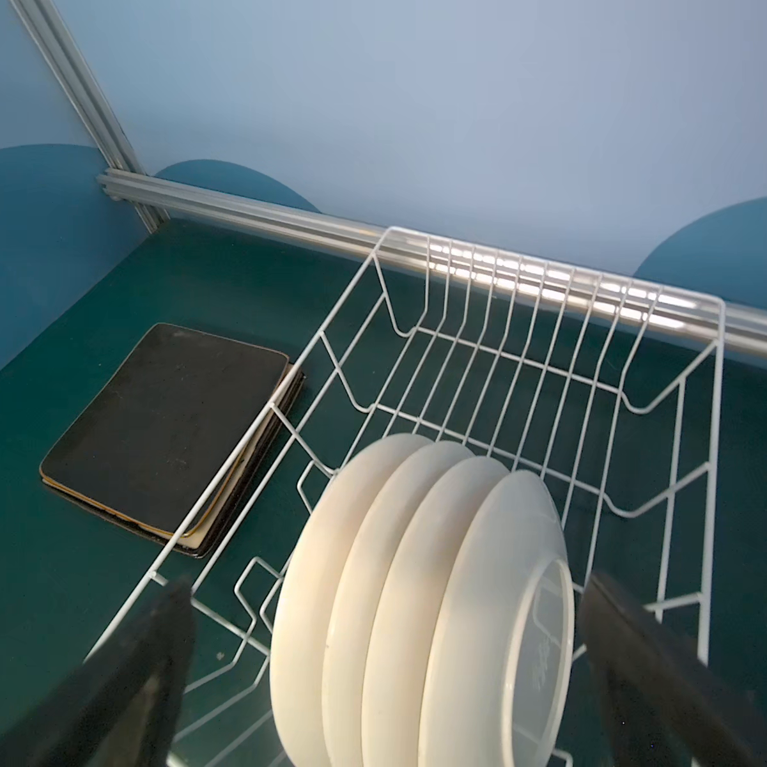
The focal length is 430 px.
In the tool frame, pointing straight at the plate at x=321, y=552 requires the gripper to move down.
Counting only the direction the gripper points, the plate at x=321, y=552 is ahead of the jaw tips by 9.7 cm.
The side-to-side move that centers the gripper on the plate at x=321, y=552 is 3.0 cm to the left.
